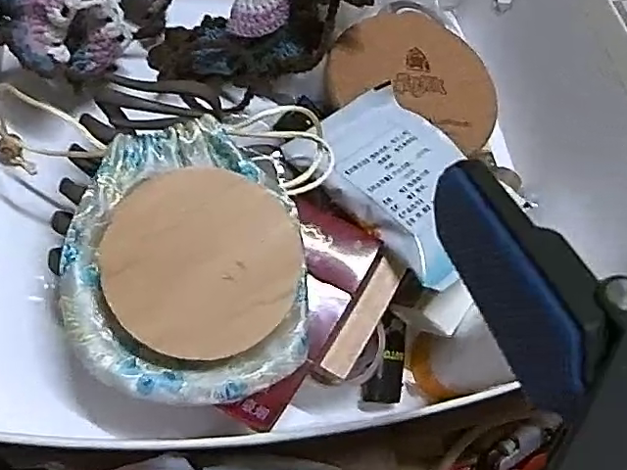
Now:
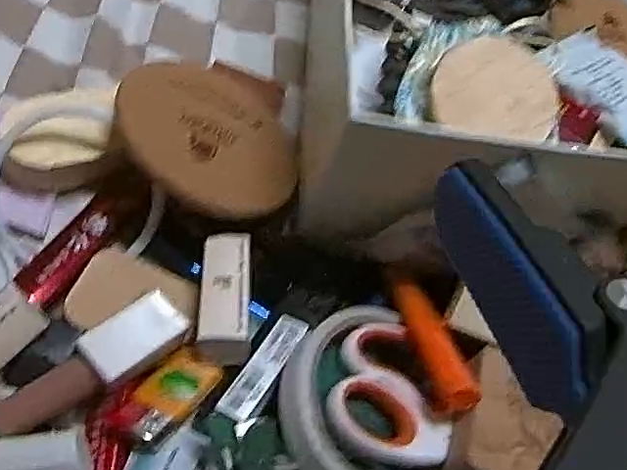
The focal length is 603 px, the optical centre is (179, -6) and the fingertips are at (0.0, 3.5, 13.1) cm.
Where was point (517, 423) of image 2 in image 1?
out of view
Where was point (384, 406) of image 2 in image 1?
out of view
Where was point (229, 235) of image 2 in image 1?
out of view
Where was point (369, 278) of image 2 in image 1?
out of view
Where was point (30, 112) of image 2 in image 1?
out of view
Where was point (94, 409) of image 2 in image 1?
out of view
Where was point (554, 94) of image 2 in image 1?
[304, 237]
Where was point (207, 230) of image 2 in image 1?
out of view
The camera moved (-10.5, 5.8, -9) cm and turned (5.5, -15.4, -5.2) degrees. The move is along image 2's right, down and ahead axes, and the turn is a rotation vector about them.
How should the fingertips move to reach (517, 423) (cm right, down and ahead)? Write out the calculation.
Same point in image 1: out of view, so can't triangulate
Estimated depth ≈ 15.6 cm
Right of the camera ≈ 12.7 cm
Down from the camera ≈ 16.1 cm
Offset = (right, down, depth) − fingertips = (12.7, 16.1, 15.6) − (0.0, 3.5, 13.1) = (12.7, 12.6, 2.5) cm
If I closed now, would that point be between the fingertips? no
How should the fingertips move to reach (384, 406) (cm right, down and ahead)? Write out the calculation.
Same point in image 1: out of view, so can't triangulate
Estimated depth ≈ 17.6 cm
Right of the camera ≈ 7.6 cm
Down from the camera ≈ 15.3 cm
Offset = (right, down, depth) − fingertips = (7.6, 15.3, 17.6) − (0.0, 3.5, 13.1) = (7.6, 11.8, 4.5) cm
If I closed now, would that point be between the fingertips? no
